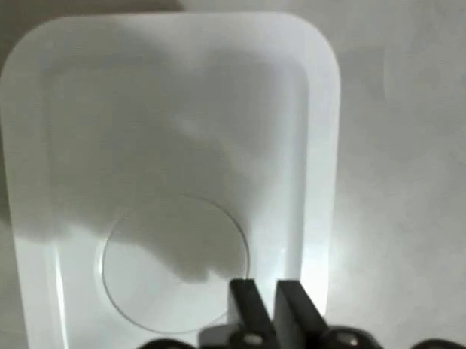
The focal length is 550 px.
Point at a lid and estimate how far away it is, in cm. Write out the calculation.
Pixel: (112, 147)
Opposite edges: (10, 217), (334, 181)
Apparent size = sqrt((334 - 10)^2 + (217 - 181)^2) = 326 px
True size ≈ 10.8 cm
Depth = focal length * true size / apparent size = 550 * 10.8 / 326 = 18.2 cm
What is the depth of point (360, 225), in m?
0.366
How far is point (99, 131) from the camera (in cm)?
17.3
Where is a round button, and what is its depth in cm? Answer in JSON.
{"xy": [156, 281], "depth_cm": 18.9}
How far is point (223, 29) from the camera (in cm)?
16.4
